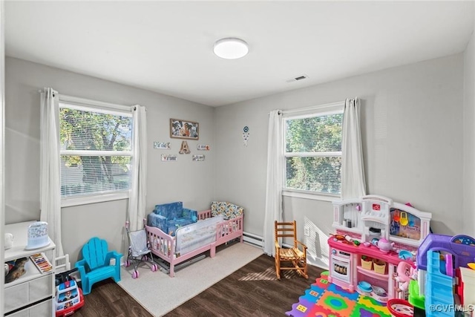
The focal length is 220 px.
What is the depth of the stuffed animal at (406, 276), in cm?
202.1
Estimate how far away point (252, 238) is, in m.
3.834
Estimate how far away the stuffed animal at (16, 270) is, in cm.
174.7
